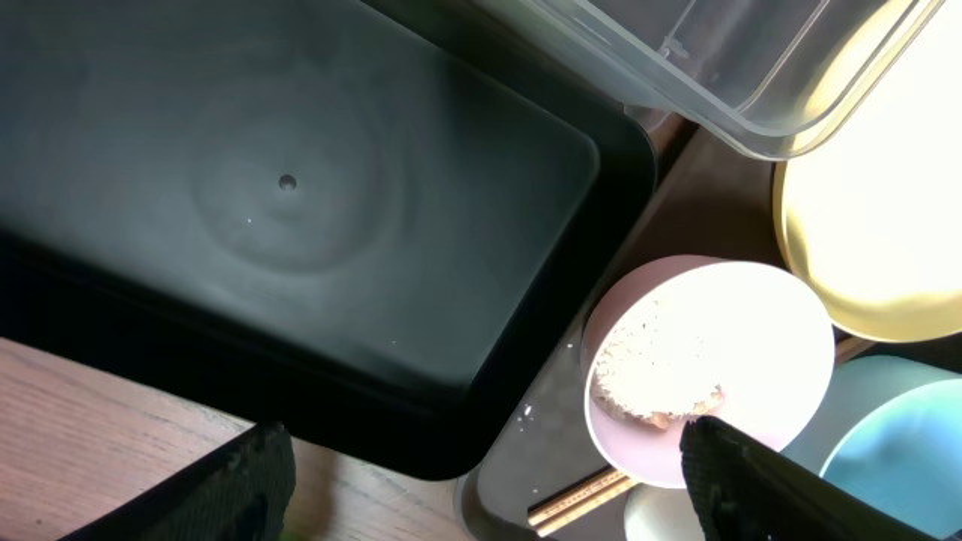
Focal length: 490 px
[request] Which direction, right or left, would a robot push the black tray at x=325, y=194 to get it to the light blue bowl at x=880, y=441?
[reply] right
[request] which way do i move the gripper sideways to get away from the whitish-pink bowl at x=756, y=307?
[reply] left
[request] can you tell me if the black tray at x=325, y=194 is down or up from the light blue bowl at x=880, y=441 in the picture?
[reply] up
